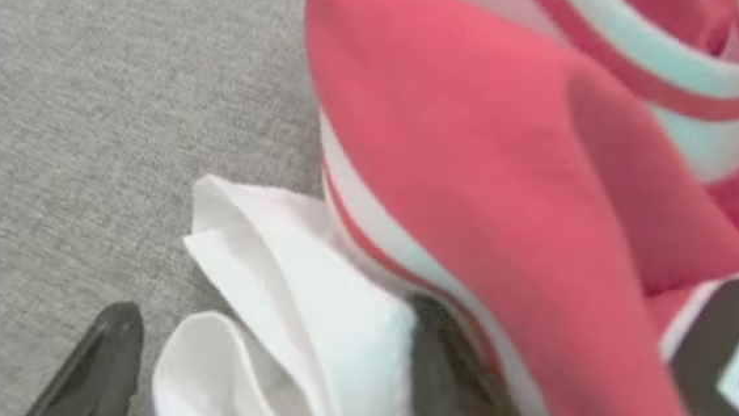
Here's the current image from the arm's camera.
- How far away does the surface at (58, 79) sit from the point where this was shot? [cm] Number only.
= 15.0
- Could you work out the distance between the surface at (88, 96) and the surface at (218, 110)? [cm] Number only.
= 3.2
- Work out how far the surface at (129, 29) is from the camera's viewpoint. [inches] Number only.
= 6.4
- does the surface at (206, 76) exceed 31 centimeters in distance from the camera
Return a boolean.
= False
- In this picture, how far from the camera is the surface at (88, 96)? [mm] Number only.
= 147
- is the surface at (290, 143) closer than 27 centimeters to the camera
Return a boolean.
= True
